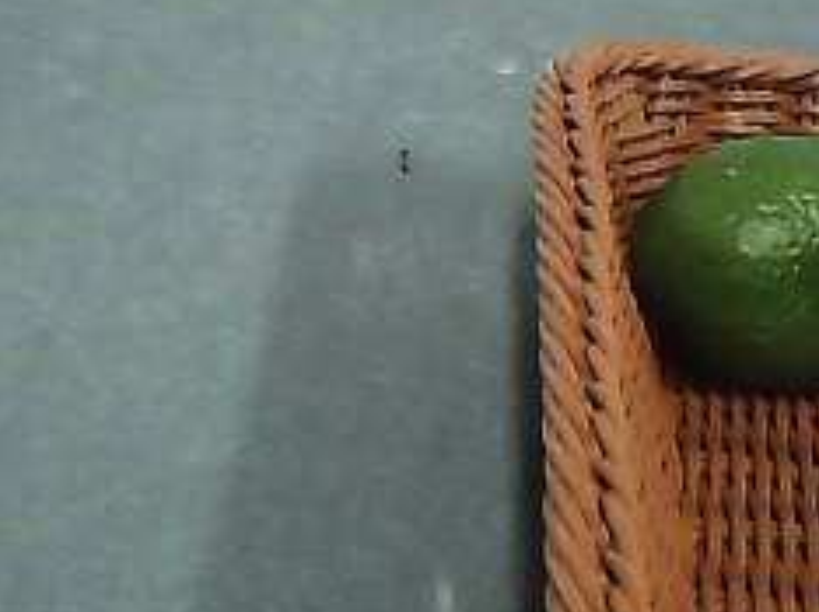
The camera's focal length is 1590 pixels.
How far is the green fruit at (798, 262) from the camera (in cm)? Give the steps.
Real span: about 5.6 cm
Opposite edges: (794, 139), (804, 387)
Span in the image = sqrt((804 - 794)^2 + (387 - 139)^2) = 248 px
Depth = focal length * real span / span in the image = 1590 * 5.6 / 248 = 35.9 cm
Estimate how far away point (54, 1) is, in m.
0.545
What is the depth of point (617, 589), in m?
0.223
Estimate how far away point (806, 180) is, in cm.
34.8
